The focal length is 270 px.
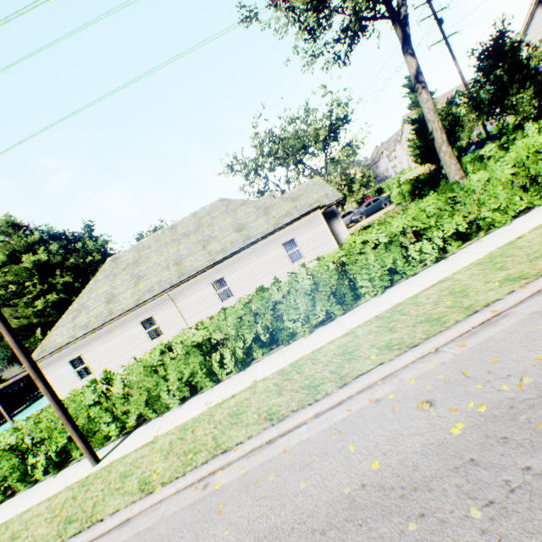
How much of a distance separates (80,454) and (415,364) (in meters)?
10.2

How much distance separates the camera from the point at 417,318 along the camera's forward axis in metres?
5.59

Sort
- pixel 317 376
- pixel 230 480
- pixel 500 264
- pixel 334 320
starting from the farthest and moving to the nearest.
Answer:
pixel 334 320 > pixel 500 264 > pixel 317 376 > pixel 230 480

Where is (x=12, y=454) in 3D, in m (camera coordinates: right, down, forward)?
(-7.31, 5.18, 7.66)

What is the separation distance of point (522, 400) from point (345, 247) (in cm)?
514

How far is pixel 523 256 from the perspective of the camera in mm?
5750

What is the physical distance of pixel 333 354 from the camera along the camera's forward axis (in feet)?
19.7

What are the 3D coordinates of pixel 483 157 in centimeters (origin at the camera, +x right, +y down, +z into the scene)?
(1223, -649, 1555)

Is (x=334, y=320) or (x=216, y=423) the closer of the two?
(x=216, y=423)

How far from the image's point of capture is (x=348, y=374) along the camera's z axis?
5023 mm

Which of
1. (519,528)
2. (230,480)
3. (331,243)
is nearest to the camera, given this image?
(519,528)

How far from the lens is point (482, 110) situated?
16.6 m

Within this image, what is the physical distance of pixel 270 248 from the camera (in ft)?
55.3

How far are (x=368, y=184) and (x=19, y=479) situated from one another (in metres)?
62.2

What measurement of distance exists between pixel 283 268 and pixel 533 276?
1271 cm

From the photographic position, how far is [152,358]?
7695mm

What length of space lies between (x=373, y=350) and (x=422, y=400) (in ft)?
5.23

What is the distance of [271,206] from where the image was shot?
18.2 m

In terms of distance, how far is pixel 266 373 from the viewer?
6.86m

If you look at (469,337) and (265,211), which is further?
(265,211)

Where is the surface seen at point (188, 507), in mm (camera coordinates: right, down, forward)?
(-1269, 3637, 4164)

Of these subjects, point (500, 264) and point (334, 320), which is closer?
point (500, 264)

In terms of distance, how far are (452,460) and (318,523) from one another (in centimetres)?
161
